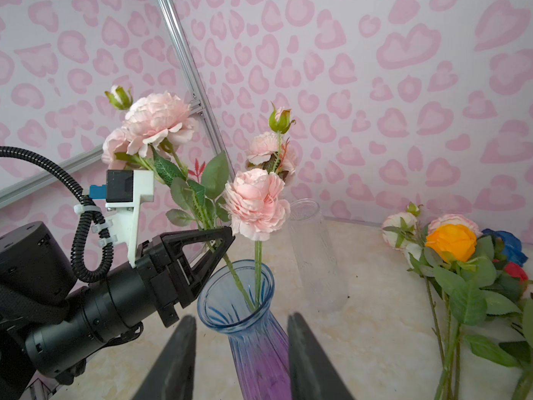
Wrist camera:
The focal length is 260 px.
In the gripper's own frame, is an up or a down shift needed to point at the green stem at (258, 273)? down
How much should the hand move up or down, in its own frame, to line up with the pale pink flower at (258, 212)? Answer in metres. 0.053 down
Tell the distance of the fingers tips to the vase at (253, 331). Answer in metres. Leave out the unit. 0.216
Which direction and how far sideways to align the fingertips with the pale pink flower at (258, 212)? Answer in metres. 0.022 to the right
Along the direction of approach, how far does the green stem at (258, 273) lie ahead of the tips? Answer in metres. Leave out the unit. 0.183
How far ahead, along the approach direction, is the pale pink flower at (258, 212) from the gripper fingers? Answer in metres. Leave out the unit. 0.155
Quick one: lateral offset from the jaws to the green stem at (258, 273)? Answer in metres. 0.027 to the right
